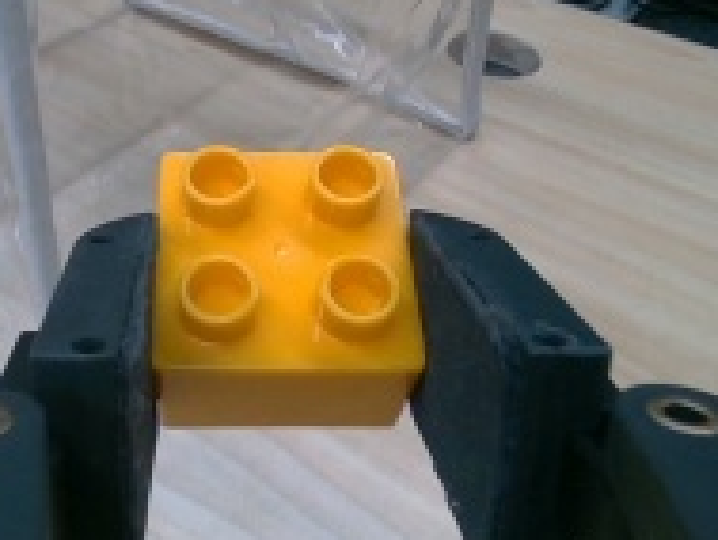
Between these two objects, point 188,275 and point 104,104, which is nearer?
point 188,275

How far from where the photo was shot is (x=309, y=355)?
95 millimetres

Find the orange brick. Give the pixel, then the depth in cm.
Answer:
(283, 283), 10.1 cm

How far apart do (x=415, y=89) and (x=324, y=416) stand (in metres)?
0.31

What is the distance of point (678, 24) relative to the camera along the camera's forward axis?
196.4 cm

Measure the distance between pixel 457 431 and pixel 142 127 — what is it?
0.29 meters

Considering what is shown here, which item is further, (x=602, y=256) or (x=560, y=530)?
(x=602, y=256)

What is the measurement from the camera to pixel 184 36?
1.335 feet

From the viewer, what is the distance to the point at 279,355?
0.09 m

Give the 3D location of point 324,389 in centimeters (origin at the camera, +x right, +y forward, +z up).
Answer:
(-0.4, 9.7, -1.4)

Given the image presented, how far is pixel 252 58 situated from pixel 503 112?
0.12m

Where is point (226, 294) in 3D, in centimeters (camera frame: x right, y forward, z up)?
(-1.6, 9.7, -0.3)

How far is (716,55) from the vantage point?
0.46 meters

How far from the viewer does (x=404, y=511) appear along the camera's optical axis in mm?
235

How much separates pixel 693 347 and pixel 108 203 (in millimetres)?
211

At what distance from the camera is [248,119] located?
36.0 cm

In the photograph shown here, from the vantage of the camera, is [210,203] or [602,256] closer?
[210,203]

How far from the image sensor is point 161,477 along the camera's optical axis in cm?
22.8
